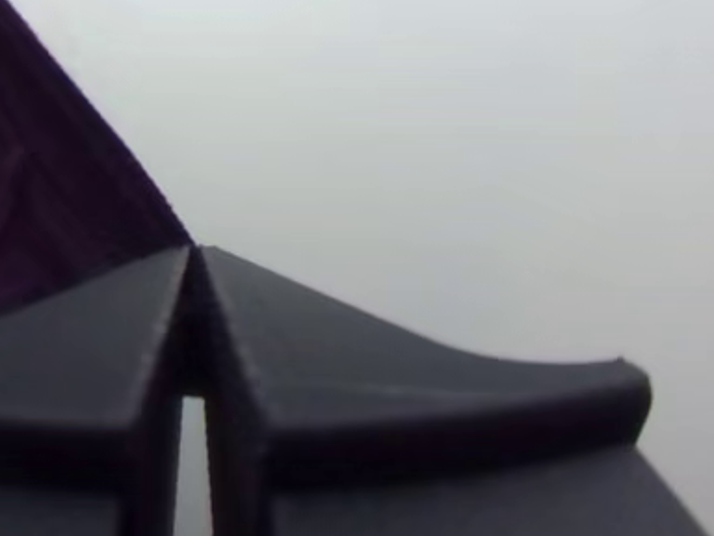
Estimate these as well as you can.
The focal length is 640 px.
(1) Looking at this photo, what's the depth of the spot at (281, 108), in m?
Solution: Close to 0.495 m.
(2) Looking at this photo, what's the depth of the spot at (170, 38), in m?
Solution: Close to 0.493 m.
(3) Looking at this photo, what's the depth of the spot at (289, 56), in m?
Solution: Close to 0.491 m.
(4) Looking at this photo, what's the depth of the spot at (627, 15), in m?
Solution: Close to 0.475 m.
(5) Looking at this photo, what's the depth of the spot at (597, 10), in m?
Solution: Close to 0.476 m.
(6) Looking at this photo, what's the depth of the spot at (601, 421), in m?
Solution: Close to 0.048 m.
